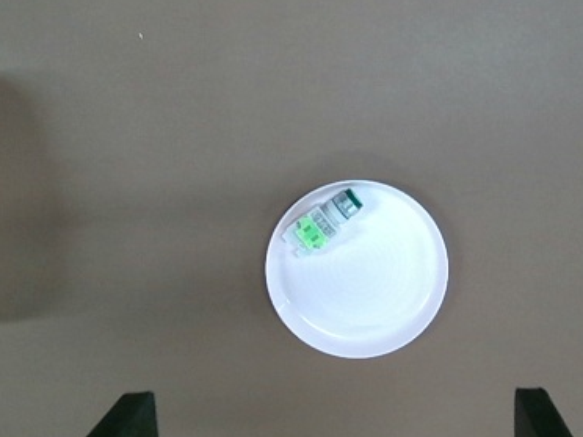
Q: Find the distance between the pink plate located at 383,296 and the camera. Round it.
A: 63 centimetres
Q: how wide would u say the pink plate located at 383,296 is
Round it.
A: 19 centimetres
